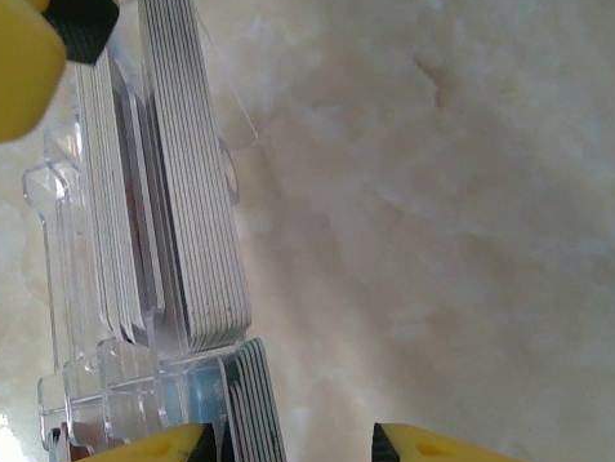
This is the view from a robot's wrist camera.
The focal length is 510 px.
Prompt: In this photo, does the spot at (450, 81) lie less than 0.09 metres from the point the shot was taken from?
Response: No.

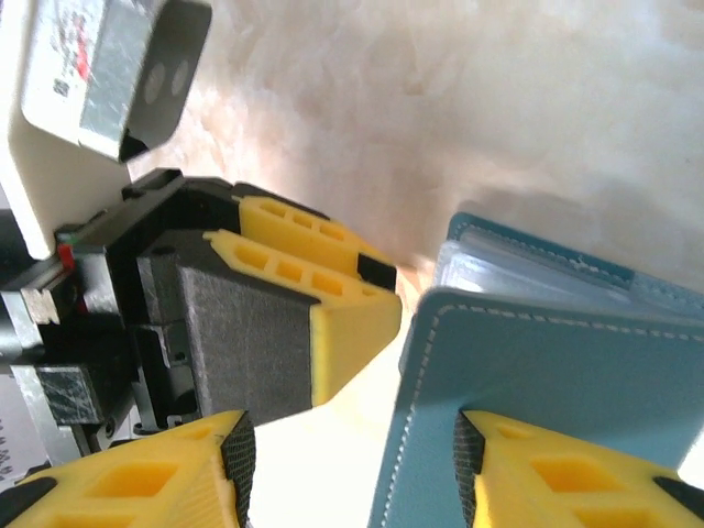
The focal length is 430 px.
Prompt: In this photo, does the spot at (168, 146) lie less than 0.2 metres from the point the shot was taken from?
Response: No.

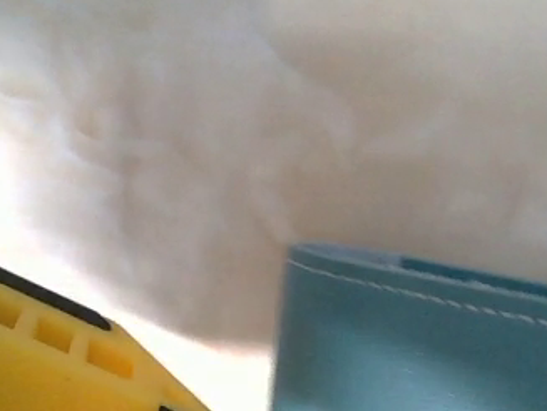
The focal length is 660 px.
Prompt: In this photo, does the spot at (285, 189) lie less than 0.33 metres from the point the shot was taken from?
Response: Yes.

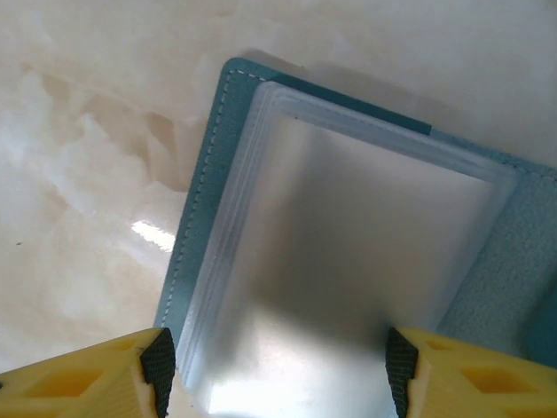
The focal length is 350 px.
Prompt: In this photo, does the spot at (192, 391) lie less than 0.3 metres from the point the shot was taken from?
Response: Yes.

